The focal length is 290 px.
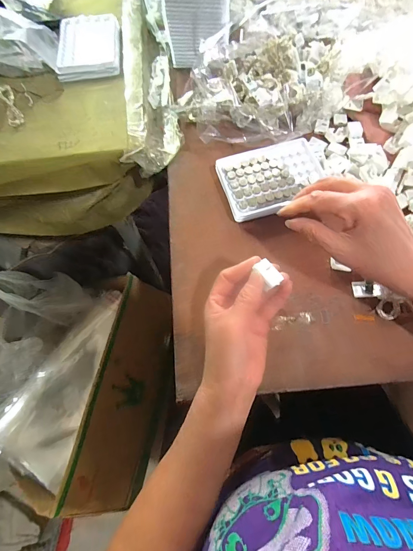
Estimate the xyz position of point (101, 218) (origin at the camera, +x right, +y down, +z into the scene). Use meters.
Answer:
(-0.189, -0.102, 0.530)

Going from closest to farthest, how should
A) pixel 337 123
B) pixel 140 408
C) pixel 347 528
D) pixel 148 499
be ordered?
pixel 347 528, pixel 148 499, pixel 337 123, pixel 140 408

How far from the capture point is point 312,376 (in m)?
0.313

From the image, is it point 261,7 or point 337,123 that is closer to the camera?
point 337,123

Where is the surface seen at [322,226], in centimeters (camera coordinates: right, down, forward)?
(10.6, -4.5, 27.0)

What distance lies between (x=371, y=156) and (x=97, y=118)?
384 millimetres

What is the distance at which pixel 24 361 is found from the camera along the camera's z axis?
59.7 cm

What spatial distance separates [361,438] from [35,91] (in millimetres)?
772

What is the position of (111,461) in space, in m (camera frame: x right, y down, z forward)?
(-0.172, 0.335, 0.532)

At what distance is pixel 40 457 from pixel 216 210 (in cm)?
58.1

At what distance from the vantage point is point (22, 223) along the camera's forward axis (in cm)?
54.5

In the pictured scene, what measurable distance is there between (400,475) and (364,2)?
0.695m

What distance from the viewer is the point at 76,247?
29.94 inches

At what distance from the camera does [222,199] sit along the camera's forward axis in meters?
0.400

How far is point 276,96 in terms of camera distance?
0.414m

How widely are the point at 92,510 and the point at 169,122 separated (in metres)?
0.650

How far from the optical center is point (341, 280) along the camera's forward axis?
348 mm

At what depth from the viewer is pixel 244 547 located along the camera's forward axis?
216mm

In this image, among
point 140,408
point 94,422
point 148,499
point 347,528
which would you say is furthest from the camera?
point 140,408

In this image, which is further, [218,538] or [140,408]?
[140,408]

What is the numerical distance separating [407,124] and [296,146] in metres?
0.137

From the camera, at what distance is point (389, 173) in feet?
1.246

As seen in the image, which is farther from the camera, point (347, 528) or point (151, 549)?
point (151, 549)
